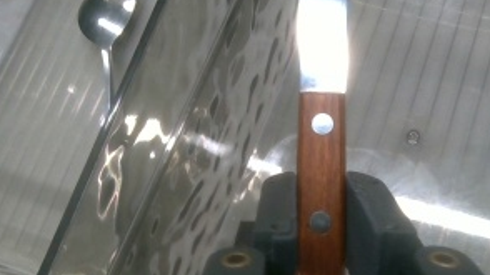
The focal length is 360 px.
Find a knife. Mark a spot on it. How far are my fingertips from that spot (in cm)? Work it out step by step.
Where the fingertips would meet: at (316, 197), depth ≈ 11.2 cm
Knife: at (320, 22), depth ≈ 9.2 cm
Forward = object depth - fingertip depth = 9.2 - 11.2 = -2.0 cm
Right of the fingertips ≈ 0.0 cm
Down from the fingertips ≈ -4.6 cm
Total distance = √(forward² + right² + down²) = √((-2.0)² + 0.0² + (-4.6)²) = 5.0 cm
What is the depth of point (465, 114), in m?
0.184
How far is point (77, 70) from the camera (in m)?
0.220
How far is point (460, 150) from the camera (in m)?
0.180
